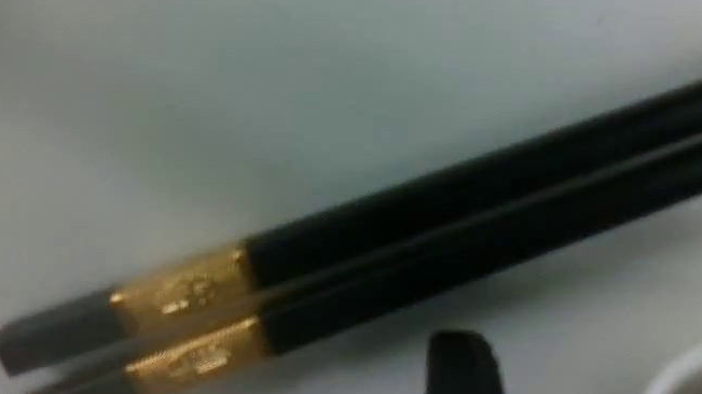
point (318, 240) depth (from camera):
14 cm
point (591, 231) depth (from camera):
14 cm
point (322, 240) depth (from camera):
14 cm
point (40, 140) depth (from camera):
14 cm
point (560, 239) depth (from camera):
14 cm
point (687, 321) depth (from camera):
15 cm
